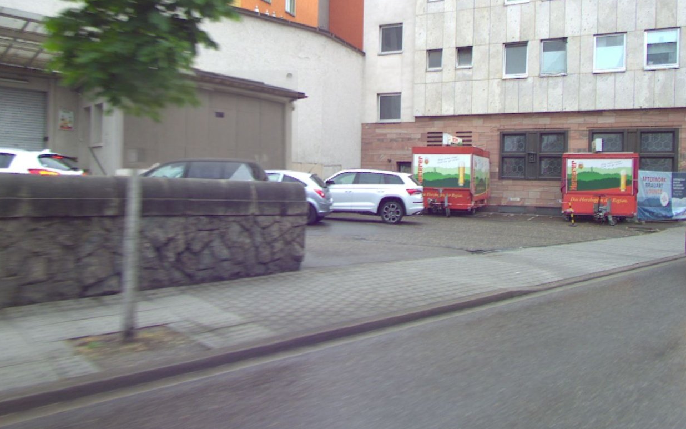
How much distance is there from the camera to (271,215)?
315 inches

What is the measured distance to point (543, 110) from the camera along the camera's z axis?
84.7ft

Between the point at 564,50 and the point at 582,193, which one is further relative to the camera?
the point at 564,50

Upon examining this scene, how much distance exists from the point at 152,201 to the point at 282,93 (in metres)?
13.4

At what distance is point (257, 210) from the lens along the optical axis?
780 centimetres

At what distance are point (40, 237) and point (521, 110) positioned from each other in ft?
76.7

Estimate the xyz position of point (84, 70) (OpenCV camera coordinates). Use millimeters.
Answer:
(-2218, -1182, 4535)

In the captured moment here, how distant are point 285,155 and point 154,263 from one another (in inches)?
522

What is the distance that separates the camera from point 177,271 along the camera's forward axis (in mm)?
7028

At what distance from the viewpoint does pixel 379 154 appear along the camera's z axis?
93.9ft

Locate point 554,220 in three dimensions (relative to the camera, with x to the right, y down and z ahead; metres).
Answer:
(7.81, 0.18, 21.01)

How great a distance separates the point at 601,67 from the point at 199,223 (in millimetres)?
22119

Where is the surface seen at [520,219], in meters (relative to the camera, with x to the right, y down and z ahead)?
(6.67, 0.15, 21.33)

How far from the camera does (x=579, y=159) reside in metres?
21.1

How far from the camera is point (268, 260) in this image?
8.01 metres

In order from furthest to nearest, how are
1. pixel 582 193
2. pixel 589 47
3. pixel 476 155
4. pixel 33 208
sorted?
pixel 589 47 → pixel 476 155 → pixel 582 193 → pixel 33 208

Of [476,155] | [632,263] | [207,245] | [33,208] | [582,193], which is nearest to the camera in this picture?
[33,208]

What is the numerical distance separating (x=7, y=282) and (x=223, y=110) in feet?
44.2

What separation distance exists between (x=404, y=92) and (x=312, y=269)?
2086 cm

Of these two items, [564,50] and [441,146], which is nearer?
[441,146]

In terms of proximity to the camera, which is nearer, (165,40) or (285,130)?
(165,40)

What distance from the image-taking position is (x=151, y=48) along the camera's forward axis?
4373 mm

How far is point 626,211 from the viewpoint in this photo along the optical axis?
20667mm
